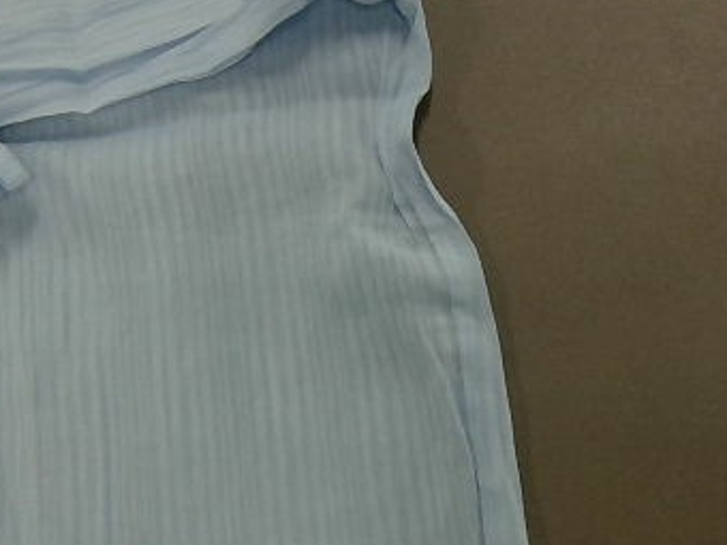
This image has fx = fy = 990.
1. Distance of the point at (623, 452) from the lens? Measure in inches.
I'd estimate 11.4 in.
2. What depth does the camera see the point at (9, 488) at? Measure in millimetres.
It's roughly 334 mm from the lens.
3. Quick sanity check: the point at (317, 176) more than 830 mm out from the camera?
No
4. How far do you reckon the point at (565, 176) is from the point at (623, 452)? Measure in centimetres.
They're about 9.4 cm apart.
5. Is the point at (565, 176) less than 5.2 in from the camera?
No
